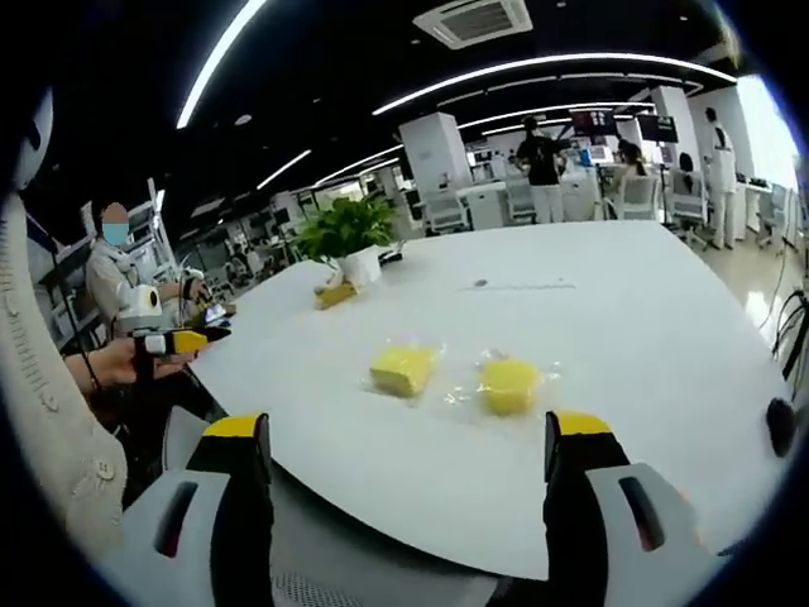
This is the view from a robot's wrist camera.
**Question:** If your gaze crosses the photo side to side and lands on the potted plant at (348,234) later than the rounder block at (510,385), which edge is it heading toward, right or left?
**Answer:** Left.

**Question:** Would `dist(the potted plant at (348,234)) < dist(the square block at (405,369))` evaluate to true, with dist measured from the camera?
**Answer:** No.

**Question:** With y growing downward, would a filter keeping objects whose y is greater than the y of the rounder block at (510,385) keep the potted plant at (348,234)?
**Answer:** No.

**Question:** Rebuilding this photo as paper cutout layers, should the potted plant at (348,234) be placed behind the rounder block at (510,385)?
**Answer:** Yes.

